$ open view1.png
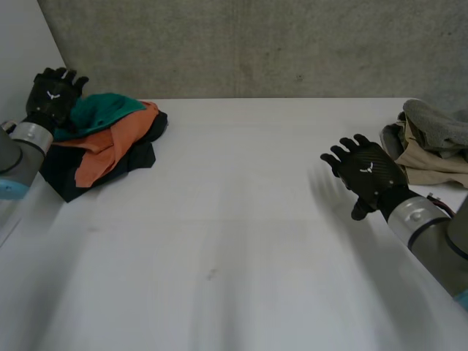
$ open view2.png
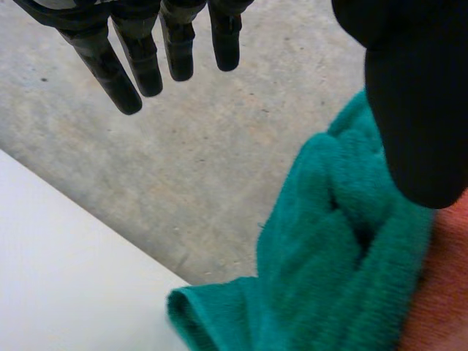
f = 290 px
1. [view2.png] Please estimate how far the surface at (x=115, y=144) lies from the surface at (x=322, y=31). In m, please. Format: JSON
{"result_m": 0.384}
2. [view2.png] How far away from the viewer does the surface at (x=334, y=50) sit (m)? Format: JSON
{"result_m": 0.476}
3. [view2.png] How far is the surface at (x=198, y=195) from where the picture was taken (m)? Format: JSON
{"result_m": 0.455}
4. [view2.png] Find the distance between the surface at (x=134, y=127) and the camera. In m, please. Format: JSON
{"result_m": 0.447}
